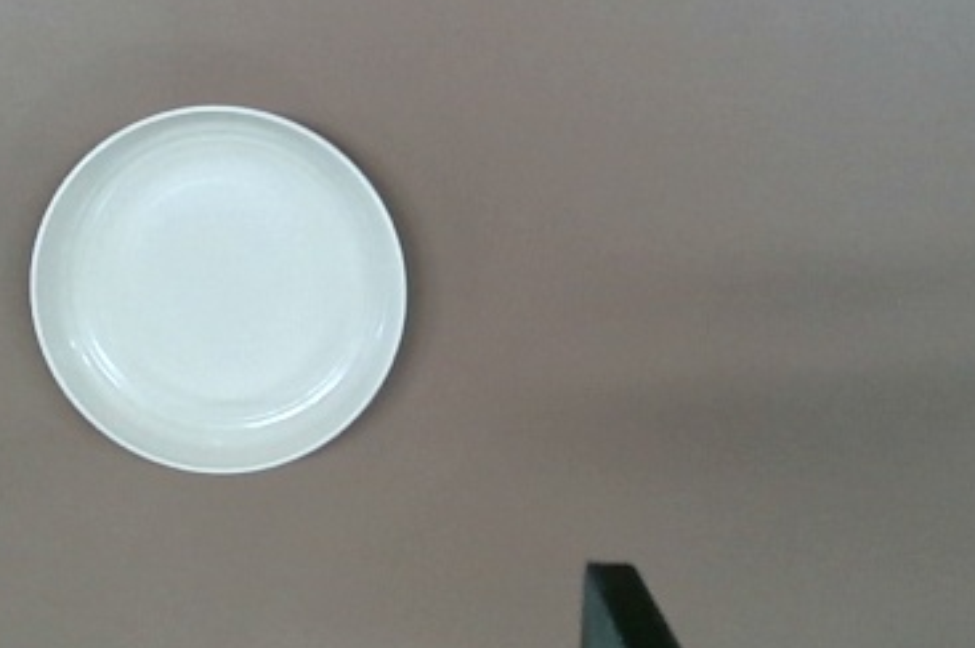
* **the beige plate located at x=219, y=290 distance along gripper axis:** 39.7 centimeters.
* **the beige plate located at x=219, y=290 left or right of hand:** Left.
